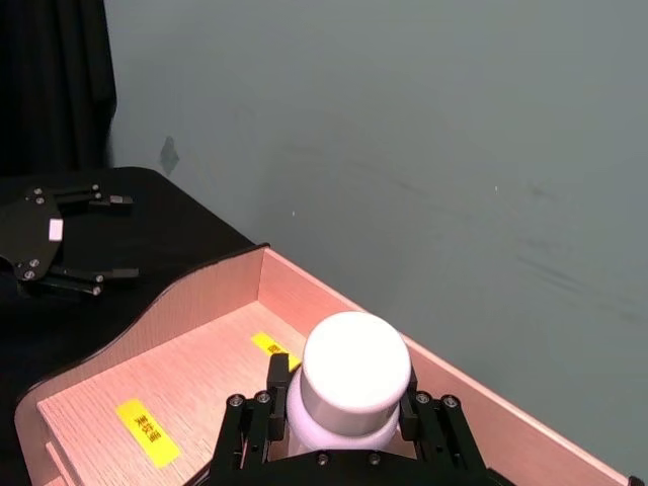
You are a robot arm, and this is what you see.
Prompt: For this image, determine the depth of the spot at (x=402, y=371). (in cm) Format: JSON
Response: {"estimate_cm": 12.4}

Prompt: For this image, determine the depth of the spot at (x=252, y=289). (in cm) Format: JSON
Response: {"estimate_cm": 33.9}

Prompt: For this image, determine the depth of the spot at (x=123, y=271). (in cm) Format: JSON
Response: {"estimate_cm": 29.9}

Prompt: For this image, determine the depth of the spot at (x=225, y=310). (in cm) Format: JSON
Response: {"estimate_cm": 32.5}

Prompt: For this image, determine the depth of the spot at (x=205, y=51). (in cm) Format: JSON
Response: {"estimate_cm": 59.9}

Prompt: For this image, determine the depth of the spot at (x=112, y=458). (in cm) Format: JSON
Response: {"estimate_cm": 21.2}

